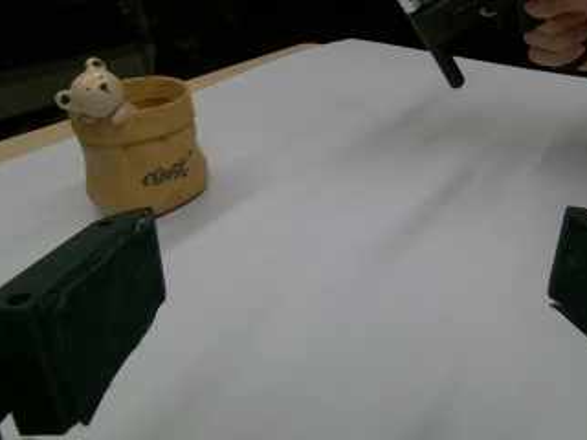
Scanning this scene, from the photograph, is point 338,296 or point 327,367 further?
point 338,296

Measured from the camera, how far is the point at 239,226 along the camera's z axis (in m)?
0.283

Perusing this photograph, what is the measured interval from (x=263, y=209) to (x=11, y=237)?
170 mm

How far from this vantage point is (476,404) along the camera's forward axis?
0.567 ft

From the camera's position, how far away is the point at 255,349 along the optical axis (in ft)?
0.670

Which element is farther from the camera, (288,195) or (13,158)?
(13,158)

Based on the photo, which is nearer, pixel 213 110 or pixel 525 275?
pixel 525 275

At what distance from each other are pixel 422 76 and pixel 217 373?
46.6 cm

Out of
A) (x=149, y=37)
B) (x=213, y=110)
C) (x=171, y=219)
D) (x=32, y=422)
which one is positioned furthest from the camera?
(x=149, y=37)

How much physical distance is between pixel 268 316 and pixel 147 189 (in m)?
0.124

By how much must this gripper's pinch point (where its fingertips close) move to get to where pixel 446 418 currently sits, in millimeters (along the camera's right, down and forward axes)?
(48, 85, 58)

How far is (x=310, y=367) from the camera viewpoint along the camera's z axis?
0.194 meters

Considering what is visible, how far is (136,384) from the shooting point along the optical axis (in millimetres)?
193

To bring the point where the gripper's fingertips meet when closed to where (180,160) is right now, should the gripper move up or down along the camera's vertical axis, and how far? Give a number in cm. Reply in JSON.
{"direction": "up", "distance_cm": 4.3}

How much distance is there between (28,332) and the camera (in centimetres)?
6.0

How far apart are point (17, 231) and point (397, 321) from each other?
0.262 m

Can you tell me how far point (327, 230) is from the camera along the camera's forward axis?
0.904 ft

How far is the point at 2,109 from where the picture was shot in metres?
1.496

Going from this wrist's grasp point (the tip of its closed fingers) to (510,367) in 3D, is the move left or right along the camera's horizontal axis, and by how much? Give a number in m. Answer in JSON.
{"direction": "right", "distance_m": 0.086}

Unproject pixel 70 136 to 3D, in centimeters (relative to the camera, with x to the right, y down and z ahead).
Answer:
(-23.4, -8.9, 44.2)

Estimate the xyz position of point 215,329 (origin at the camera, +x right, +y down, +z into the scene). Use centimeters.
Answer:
(-4.1, 5.8, 21.5)

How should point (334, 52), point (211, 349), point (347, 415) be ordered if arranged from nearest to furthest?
1. point (347, 415)
2. point (211, 349)
3. point (334, 52)

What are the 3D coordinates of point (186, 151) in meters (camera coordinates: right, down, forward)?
(-0.074, -0.048, 0.285)

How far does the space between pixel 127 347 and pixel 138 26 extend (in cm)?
189.1

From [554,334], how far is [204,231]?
22.1cm

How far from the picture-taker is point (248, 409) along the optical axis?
180 mm

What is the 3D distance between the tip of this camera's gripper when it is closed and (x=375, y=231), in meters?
0.165
